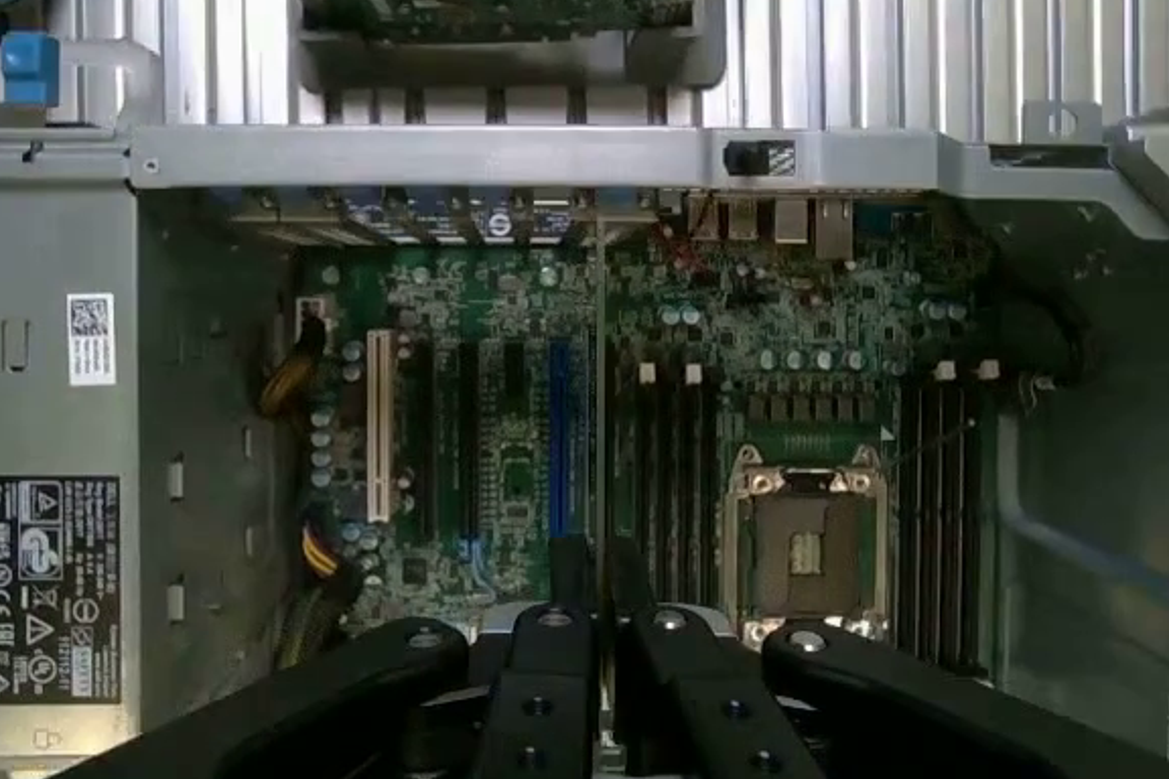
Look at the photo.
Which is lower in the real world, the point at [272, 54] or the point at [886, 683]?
The point at [272, 54] is lower.
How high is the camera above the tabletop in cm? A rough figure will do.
It's 39 cm up.
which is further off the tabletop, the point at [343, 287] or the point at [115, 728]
The point at [115, 728] is higher.
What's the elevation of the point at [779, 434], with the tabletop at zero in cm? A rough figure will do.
Its height is 2 cm.
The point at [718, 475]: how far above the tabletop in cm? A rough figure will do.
Its height is 2 cm.
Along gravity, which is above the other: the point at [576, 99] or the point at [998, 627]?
The point at [998, 627] is higher.
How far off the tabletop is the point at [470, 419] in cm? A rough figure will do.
It's 2 cm up.
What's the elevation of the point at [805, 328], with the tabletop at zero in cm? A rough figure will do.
It's 2 cm up.
